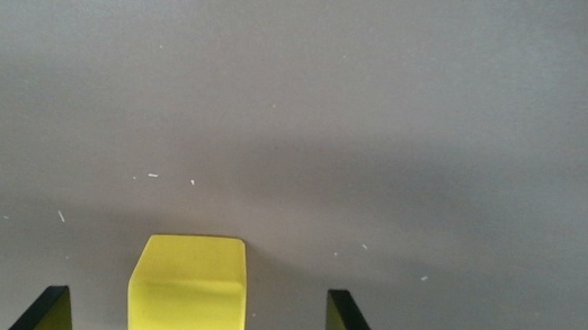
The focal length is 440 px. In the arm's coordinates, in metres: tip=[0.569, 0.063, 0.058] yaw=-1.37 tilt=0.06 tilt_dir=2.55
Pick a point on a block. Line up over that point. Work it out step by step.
Block: pixel (186, 308)
Spot straight below the gripper: (202, 300)
Error right in the picture ≈ -0.006 m
Error up in the picture ≈ -0.004 m
Picture right, in the arm's axes = (cos(yaw), sin(yaw)) = (cos(-1.37), sin(-1.37)) = (0.199, -0.980)
Picture up, in the arm's axes = (-sin(yaw), cos(yaw)) = (0.980, 0.199)
Move = error right × picture right + error up × picture up = -0.006 × (0.199, -0.980) + (-0.004) × (0.980, 0.199) = (-0.005, 0.005) m
New position = tip + move = (0.569, 0.063) + (-0.005, 0.005) = (0.564, 0.068) m
Distance to move = √((-0.005)² + 0.005²) = 0.007 m
Already lined up (within 0.02 m)? 0.007 < 0.02, so yes
